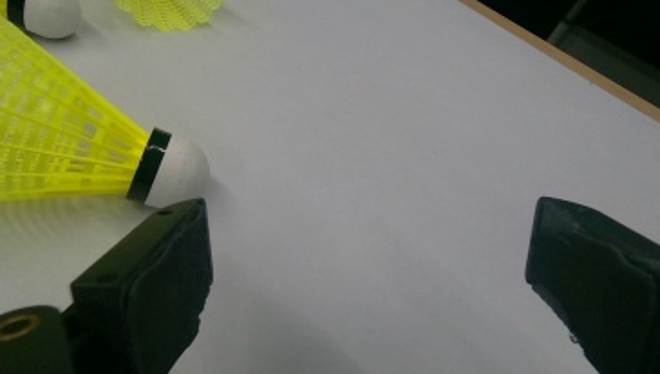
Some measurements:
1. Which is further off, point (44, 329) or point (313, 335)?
point (313, 335)
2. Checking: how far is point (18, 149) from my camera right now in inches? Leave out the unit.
4.2
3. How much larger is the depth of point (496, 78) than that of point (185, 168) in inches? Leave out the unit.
6.3
